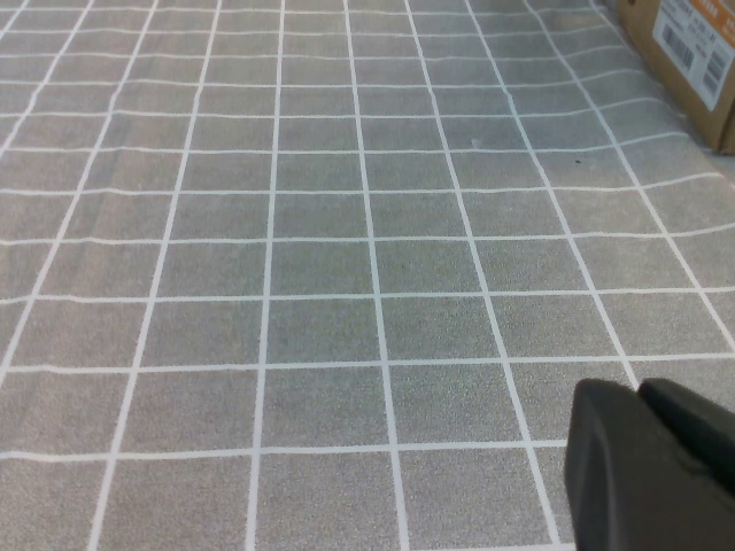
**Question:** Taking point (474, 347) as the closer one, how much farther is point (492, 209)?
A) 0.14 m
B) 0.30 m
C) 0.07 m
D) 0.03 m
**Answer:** C) 0.07 m

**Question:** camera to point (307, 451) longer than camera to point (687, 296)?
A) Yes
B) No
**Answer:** B) No

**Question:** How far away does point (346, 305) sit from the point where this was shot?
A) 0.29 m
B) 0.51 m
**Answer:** A) 0.29 m

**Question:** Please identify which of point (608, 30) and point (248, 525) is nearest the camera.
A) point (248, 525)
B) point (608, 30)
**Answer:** A) point (248, 525)

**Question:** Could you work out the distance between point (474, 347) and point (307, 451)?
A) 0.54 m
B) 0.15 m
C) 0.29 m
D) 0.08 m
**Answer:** D) 0.08 m

